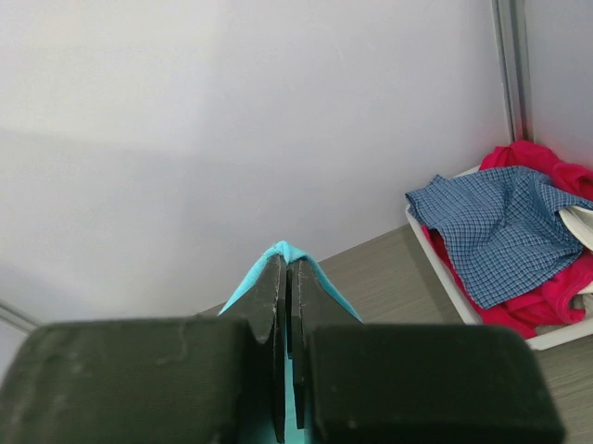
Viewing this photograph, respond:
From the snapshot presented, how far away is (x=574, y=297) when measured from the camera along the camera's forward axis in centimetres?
48.3

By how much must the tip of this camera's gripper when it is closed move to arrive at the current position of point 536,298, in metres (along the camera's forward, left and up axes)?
(0.336, -0.326, -0.086)

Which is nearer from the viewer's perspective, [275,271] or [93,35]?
[275,271]

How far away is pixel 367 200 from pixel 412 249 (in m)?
0.142

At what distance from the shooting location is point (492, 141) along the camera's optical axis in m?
0.704

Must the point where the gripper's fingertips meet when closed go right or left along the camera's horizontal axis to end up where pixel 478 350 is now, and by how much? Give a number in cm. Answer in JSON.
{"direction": "right", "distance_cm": 1.9}

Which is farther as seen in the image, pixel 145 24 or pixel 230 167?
pixel 230 167

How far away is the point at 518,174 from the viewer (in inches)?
24.66

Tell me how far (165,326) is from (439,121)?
0.716m

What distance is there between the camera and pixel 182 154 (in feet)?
2.166

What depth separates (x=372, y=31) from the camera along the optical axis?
1.829ft

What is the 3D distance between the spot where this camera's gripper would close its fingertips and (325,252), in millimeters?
710

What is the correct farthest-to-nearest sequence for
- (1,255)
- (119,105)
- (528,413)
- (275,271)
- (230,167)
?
(1,255) > (230,167) > (119,105) > (275,271) > (528,413)

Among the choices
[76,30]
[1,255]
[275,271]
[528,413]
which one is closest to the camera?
[528,413]

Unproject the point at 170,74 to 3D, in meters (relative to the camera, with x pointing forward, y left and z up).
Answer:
(0.571, 0.202, 0.233)

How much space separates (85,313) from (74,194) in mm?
375

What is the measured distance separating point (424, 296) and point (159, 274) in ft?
1.925

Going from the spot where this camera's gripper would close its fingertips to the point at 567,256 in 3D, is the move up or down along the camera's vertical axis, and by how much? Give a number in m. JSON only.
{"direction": "down", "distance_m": 0.031}

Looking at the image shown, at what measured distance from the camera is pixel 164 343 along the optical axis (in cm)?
3.3

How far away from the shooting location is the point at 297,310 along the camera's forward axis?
0.089m

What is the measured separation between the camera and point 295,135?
657 millimetres

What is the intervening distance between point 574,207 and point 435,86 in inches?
11.42

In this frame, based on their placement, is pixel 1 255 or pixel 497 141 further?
pixel 1 255

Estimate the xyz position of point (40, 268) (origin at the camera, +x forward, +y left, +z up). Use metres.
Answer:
(0.801, 0.575, -0.106)

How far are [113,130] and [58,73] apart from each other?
0.364 ft

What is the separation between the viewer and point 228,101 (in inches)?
23.88

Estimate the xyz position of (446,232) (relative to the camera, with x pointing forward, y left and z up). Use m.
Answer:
(0.563, -0.231, -0.017)
